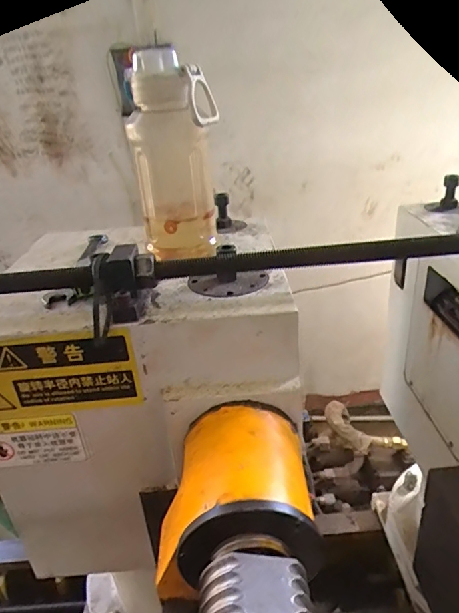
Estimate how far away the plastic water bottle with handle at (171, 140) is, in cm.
54.9
